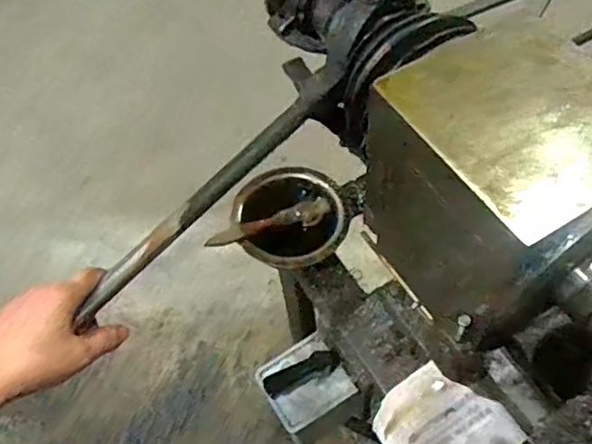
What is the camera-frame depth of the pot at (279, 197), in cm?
67.6
